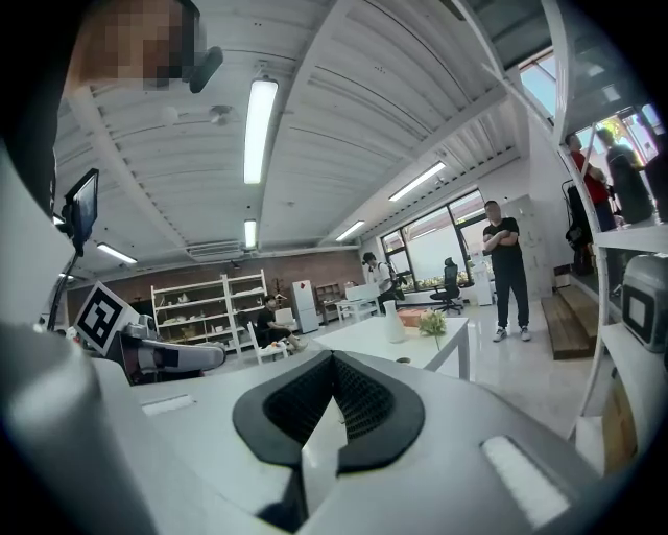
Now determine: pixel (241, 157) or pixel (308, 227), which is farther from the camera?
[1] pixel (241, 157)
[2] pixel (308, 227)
[2] pixel (308, 227)
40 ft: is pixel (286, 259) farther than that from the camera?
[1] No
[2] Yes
[1] No
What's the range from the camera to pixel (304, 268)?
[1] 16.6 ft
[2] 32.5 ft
[1] 16.6 ft
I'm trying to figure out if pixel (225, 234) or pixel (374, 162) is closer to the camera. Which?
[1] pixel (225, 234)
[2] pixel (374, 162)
[2] pixel (374, 162)
